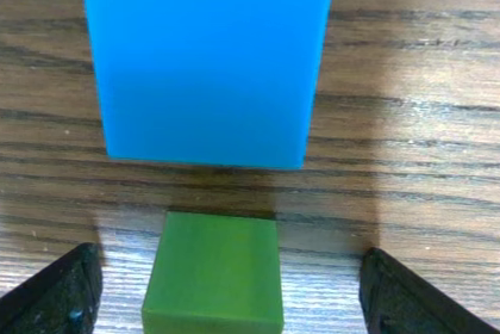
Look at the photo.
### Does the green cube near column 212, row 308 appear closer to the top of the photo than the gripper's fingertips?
no

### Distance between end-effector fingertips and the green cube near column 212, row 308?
29 mm

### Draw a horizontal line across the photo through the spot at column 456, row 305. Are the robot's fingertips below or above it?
above

